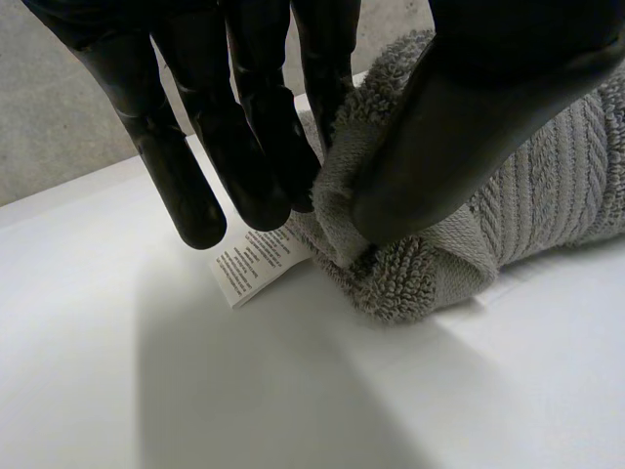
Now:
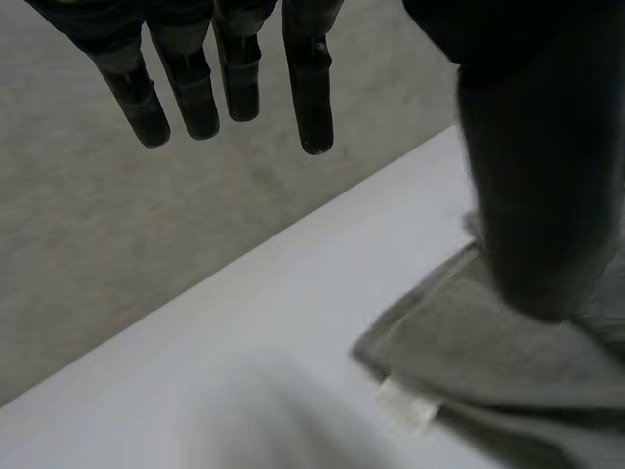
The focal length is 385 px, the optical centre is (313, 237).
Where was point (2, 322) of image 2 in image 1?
[18, 112]
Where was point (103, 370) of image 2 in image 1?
[116, 177]
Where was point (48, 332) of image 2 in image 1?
[64, 136]
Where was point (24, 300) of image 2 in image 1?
[41, 93]
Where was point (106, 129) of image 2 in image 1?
out of view
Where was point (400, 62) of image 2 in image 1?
out of view
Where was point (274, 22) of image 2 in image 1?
out of view
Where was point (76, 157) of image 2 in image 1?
out of view
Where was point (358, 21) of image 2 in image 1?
out of view
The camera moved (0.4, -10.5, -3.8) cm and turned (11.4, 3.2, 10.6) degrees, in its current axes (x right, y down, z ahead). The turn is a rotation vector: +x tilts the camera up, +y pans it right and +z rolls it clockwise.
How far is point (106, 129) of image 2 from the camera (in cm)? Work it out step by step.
In image 1: out of view, so can't triangulate
Estimated depth ≈ 55.4 cm
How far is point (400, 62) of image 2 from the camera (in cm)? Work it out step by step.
In image 1: out of view, so can't triangulate
Estimated depth ≈ 81.6 cm
